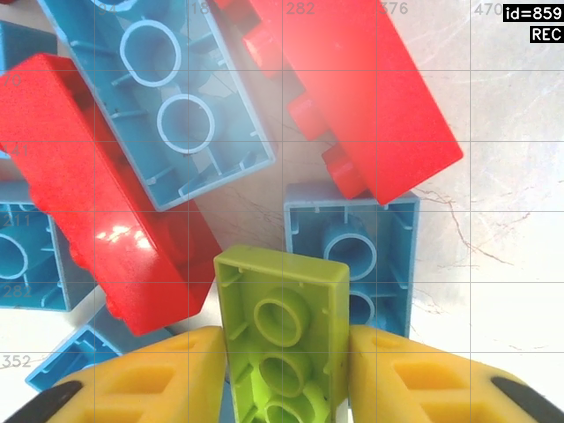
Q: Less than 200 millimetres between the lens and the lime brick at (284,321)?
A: yes
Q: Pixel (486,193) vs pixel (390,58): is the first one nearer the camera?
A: no
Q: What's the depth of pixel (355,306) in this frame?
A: 102 millimetres
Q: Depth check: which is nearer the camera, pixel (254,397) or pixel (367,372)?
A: pixel (367,372)
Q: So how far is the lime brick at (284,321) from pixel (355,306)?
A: 27 millimetres
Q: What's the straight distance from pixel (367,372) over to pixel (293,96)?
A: 71 millimetres
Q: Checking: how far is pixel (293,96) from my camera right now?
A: 95 millimetres
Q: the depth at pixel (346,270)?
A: 77 millimetres
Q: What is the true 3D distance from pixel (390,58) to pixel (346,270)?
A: 44 millimetres
